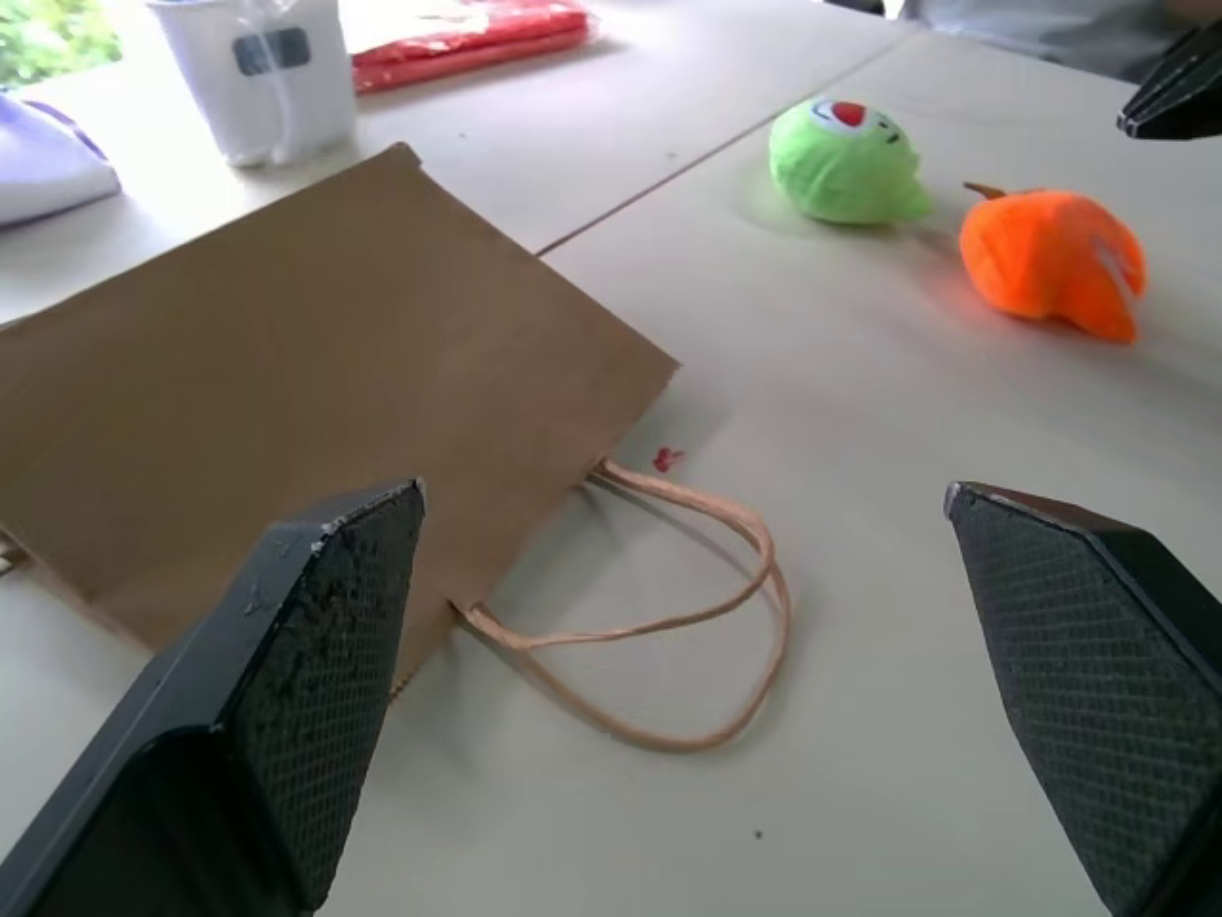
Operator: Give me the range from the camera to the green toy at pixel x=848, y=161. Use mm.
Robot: ~385 mm
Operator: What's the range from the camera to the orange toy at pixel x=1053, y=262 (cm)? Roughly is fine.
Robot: ~34 cm
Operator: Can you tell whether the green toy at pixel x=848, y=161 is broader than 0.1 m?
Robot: no
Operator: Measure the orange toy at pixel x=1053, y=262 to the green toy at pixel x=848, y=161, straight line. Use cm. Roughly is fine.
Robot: ~11 cm
